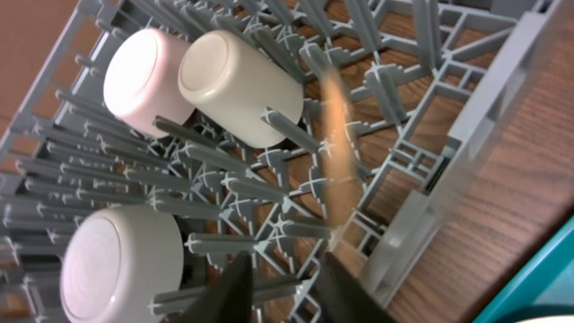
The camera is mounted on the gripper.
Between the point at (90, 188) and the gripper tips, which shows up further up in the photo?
The point at (90, 188).
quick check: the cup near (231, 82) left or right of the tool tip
Left.
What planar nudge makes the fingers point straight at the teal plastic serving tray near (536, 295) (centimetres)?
Right 15.4 cm, down 7.8 cm.
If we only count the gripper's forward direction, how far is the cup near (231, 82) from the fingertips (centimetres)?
About 12.4 cm.
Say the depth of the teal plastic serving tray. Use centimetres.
About 17.7 cm.
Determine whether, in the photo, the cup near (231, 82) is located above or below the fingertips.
Above.
